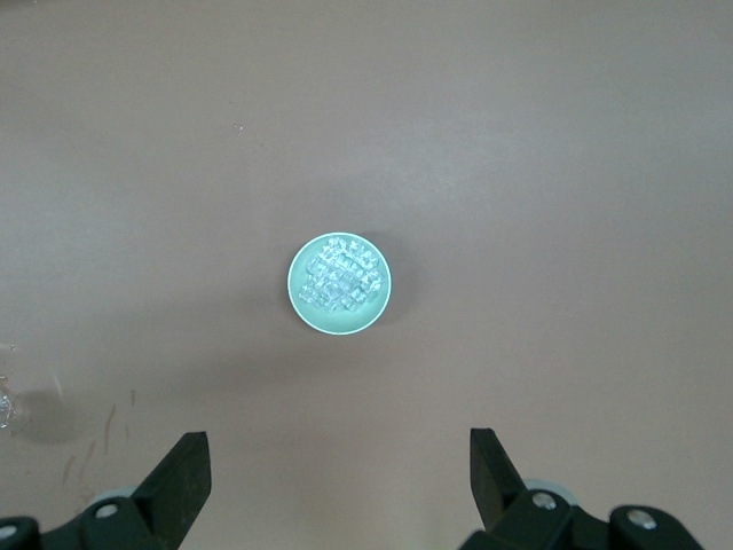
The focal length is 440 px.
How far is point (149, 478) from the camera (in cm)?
11.8
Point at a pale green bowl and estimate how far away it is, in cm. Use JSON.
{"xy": [339, 323], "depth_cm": 59.8}
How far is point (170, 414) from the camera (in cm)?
65.1
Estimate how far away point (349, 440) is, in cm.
65.5
